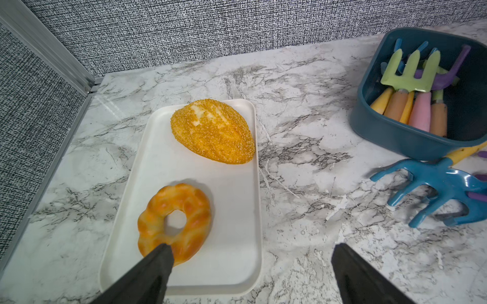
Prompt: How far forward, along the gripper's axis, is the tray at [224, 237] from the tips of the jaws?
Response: 10.2 cm

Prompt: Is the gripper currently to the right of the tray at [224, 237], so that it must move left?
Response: yes

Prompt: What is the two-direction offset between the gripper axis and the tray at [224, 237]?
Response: 3.5 cm left; 11.6 cm down

